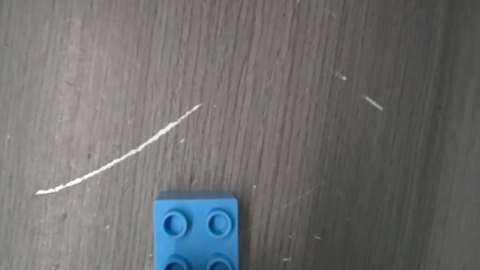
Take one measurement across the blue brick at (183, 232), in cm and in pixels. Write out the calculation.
True size ≈ 3.1 cm
Endpoints: (154, 233), (238, 232)
Size in the image = √((238 - 154)² + (233 - 232)²) = 84 px
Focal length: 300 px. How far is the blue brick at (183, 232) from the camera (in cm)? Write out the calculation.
Distance = focal length × true size / size in the image = 300 × 3.1 / 84 = 11.1 cm
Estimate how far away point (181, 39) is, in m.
0.130
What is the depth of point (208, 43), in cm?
13.0
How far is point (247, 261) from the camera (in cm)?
13.3
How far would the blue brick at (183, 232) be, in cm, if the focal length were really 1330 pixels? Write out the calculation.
Distance = focal length × true size / size in the image = 1330 × 3.1 / 84 = 49.1 cm
